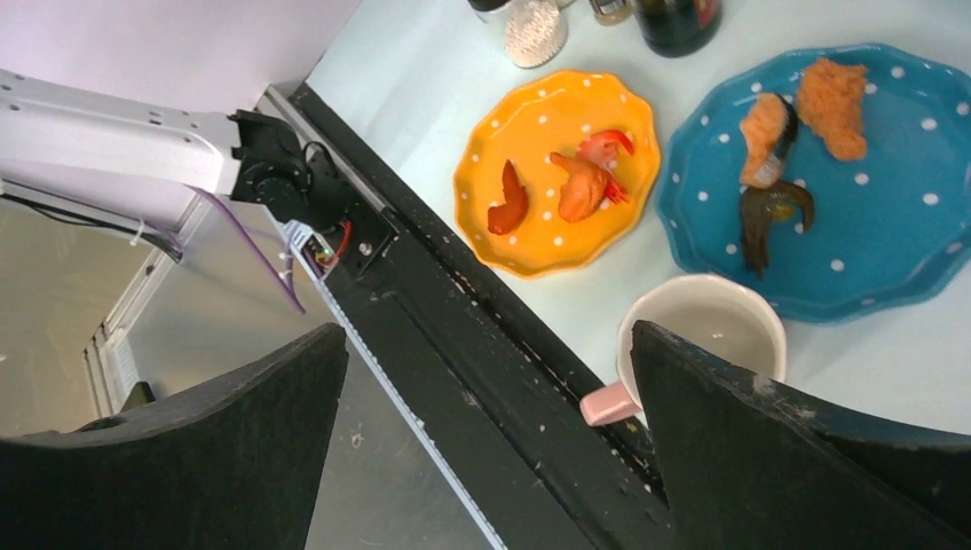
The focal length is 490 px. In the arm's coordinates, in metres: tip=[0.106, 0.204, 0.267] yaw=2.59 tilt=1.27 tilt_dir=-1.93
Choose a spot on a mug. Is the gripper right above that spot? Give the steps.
Mug: pixel (702, 306)
Where the gripper would land: (672, 397)
Offset right in the image ≈ 0.040 m
Offset up in the image ≈ 0.042 m
Image right, in the arm's axes = (cos(yaw), sin(yaw)) = (cos(2.59), sin(2.59)) = (-0.852, 0.524)
Image up, in the arm's axes = (-sin(yaw), cos(yaw)) = (-0.524, -0.852)
Move = offset right * image right + offset up * image up = 0.040 * (-0.852, 0.524) + 0.042 * (-0.524, -0.852) = (-0.056, -0.015) m
New position = tip + move = (0.106, 0.204) + (-0.056, -0.015) = (0.050, 0.189) m
Length of the move = sqrt((-0.056)^2 + (-0.015)^2) = 0.058 m
Lined up (within 0.02 m)? 0.058 >= 0.02, so no
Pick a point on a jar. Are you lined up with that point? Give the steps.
Jar: pixel (537, 29)
Where the gripper would land: (672, 397)
Offset right in the image ≈ -0.073 m
Offset up in the image ≈ 0.338 m
Image right, in the arm's axes = (cos(yaw), sin(yaw)) = (cos(2.59), sin(2.59)) = (-0.852, 0.524)
Image up, in the arm's axes = (-sin(yaw), cos(yaw)) = (-0.524, -0.852)
Move = offset right * image right + offset up * image up = -0.073 * (-0.852, 0.524) + 0.338 * (-0.524, -0.852) = (-0.115, -0.326) m
New position = tip + move = (0.106, 0.204) + (-0.115, -0.326) = (-0.009, -0.122) m
Length of the move = sqrt((-0.115)^2 + (-0.326)^2) = 0.346 m
Lined up (within 0.02 m)? 0.346 >= 0.02, so no
